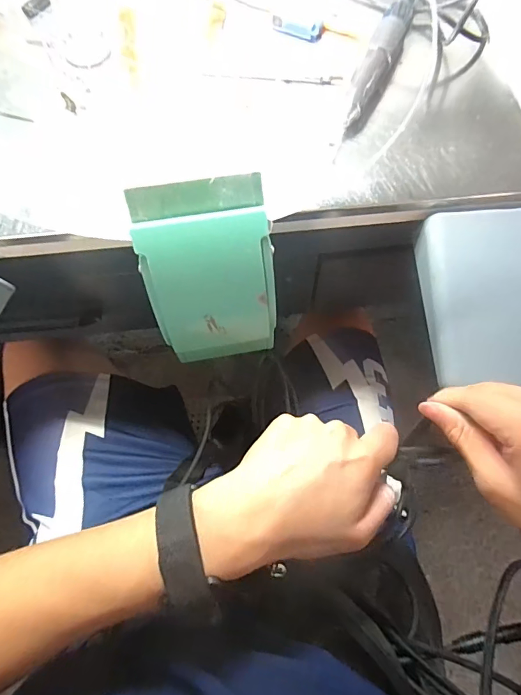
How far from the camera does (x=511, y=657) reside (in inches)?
34.41

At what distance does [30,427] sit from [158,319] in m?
0.348

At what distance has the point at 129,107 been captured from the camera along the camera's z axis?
0.343 meters

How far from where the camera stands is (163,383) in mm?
632

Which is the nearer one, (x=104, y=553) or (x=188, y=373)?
(x=104, y=553)

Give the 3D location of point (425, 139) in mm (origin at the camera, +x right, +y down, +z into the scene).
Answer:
(135, -170, 332)

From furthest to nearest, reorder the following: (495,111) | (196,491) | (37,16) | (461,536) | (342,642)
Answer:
(461,536) > (37,16) > (495,111) > (342,642) > (196,491)

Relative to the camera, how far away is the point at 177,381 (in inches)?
25.15

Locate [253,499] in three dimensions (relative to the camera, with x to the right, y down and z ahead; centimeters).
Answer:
(-0.4, 9.3, 25.8)

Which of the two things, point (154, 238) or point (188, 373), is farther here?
point (188, 373)

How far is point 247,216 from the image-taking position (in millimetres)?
230

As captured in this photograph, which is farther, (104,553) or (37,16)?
(37,16)

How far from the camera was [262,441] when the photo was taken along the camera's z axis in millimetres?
290

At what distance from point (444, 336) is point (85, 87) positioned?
351 millimetres

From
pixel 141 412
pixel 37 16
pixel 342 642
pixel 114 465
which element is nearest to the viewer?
pixel 342 642

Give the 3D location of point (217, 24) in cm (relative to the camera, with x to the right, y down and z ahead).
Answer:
(-4.0, -29.9, 38.0)

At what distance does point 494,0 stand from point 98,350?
61.5cm

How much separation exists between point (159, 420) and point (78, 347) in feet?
0.504

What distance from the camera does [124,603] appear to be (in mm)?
240

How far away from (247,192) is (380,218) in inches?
5.46

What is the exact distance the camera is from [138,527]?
0.839ft

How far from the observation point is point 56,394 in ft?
1.745
